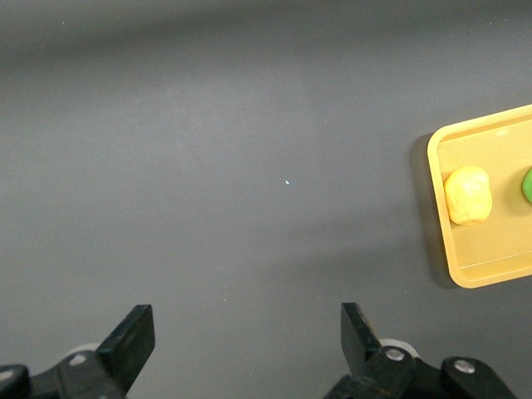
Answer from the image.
**Question:** Should the TCP slide left or right to align with the potato located at column 467, row 195?
[A] left
[B] right
**Answer:** B

**Question:** In the camera on the hand, the potato located at column 467, row 195 is how much up or down from the gripper center line?
[A] down by 4.6 centimetres
[B] up by 4.6 centimetres
**Answer:** B

**Question:** Along the gripper's pointing direction, would the potato located at column 467, row 195 lie beyond a 60 centimetres advance?
[A] No
[B] Yes
**Answer:** A

